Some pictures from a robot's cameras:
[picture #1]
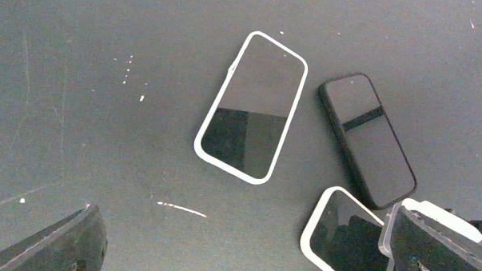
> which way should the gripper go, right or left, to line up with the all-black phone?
Right
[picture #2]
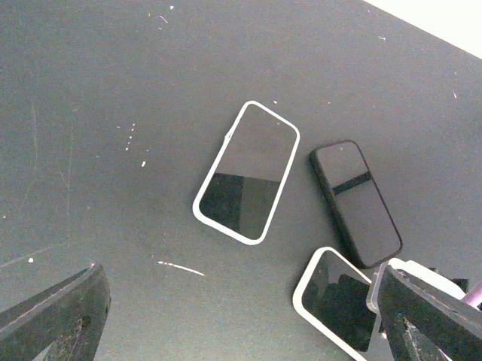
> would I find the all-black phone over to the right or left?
Right
